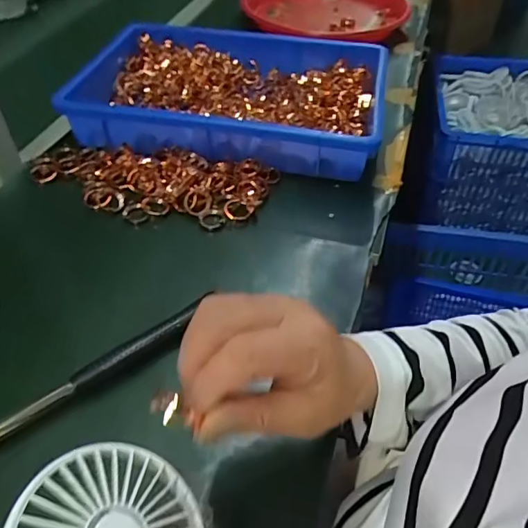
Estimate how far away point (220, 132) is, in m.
0.565
